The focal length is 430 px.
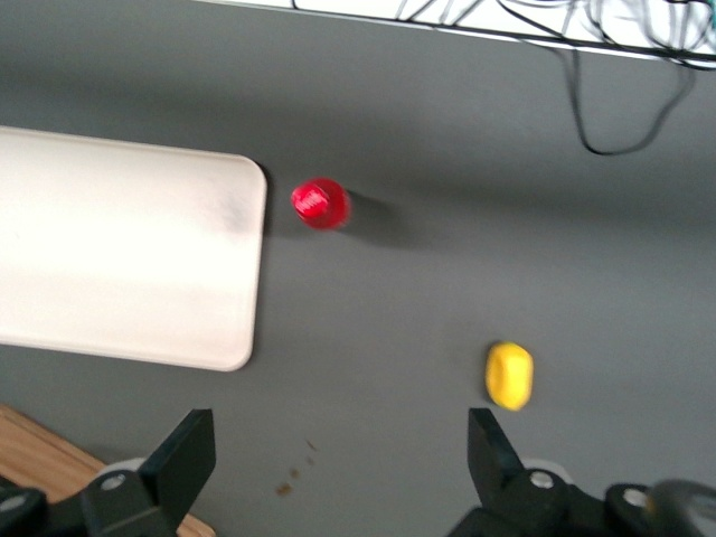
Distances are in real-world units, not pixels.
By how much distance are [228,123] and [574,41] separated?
1.396 feet

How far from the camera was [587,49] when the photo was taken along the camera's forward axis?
1.673 ft

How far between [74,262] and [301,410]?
344mm

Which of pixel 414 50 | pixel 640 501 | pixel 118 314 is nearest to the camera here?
pixel 640 501

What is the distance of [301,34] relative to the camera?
50.9 centimetres

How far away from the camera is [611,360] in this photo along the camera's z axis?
55.1 centimetres

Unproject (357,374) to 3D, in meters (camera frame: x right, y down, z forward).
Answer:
(-0.008, 0.135, 0.554)

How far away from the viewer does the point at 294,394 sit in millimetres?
558

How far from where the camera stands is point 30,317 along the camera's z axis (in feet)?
1.797

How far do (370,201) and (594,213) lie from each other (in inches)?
10.92

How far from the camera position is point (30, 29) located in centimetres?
50.9

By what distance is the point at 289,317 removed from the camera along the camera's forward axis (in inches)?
21.53

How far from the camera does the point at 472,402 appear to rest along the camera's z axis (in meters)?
0.557

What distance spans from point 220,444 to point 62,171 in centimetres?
40.0

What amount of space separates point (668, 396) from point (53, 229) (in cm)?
81.5

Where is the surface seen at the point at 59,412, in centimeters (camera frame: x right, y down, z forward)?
(-40.0, 18.9, 56.2)

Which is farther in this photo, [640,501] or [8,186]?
[8,186]

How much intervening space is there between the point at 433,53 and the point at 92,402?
24.35 inches

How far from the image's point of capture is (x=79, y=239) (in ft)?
1.759

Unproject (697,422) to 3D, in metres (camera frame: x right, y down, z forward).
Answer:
(0.438, 0.201, 0.559)

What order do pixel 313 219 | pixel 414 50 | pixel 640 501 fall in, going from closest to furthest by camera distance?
pixel 640 501 < pixel 313 219 < pixel 414 50

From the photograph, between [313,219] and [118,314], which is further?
[118,314]

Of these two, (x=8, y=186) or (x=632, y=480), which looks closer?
(x=8, y=186)
